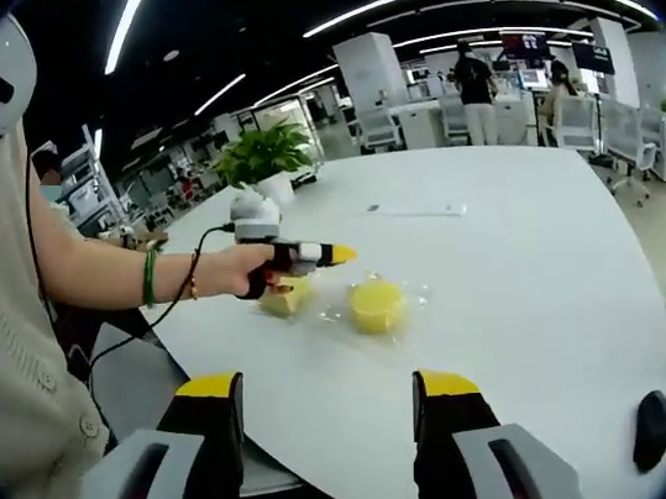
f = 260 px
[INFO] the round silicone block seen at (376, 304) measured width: 0.081 metres.
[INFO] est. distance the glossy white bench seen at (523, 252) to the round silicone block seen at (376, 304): 0.288 metres.
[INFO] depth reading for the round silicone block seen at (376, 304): 0.356 metres.
